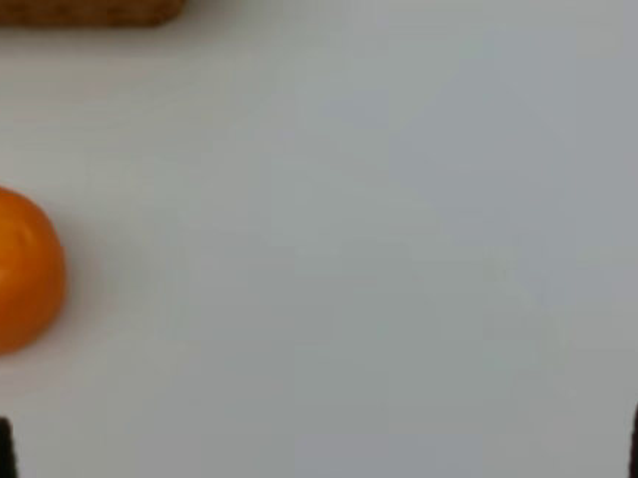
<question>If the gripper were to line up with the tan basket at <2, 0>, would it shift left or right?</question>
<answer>Should be left.</answer>
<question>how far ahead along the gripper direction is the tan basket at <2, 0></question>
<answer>36.6 cm from the fingertips.</answer>
